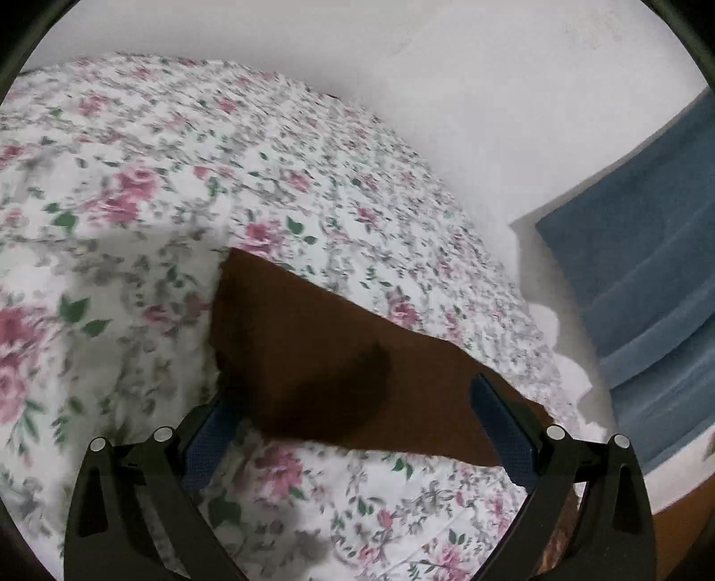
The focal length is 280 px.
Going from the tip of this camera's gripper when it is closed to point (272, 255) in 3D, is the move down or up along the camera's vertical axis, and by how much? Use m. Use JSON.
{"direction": "up", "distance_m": 0.062}

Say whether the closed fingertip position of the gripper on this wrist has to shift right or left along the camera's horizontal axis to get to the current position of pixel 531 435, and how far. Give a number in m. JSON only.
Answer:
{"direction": "right", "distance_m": 0.052}

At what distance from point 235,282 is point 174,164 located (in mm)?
106

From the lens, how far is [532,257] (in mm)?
688

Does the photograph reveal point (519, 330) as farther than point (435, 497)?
Yes

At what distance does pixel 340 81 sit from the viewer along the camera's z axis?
602mm

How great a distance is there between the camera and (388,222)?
31.7 cm

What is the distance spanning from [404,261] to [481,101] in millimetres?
655

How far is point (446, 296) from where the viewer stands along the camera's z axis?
313mm

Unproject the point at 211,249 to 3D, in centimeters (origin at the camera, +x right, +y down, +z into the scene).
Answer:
(-8.1, -2.7, 13.5)

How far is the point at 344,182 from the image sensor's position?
30.2 cm

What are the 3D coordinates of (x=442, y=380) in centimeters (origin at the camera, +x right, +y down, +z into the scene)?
(6.7, 6.5, 20.4)

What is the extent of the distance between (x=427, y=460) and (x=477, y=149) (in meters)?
0.770

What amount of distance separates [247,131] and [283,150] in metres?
0.045

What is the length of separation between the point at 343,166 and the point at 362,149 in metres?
0.130

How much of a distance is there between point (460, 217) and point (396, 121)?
0.374 meters

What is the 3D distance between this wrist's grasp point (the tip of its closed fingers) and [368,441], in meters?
0.044

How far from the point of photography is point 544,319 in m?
0.735

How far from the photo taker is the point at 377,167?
1.366 feet

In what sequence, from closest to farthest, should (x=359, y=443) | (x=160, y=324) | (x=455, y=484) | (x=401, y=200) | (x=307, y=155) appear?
(x=160, y=324), (x=359, y=443), (x=455, y=484), (x=307, y=155), (x=401, y=200)

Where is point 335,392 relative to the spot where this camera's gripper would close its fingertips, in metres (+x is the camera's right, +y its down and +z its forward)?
(-0.011, 0.013, 0.005)

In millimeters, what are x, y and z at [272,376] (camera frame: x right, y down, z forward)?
(-38, 35, 115)

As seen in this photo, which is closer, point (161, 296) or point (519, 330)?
point (161, 296)

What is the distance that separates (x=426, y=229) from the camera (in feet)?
1.253

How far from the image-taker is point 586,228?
52.1 centimetres

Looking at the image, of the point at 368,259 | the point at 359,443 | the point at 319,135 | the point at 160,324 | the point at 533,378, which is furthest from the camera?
the point at 533,378

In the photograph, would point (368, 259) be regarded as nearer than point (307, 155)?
Yes
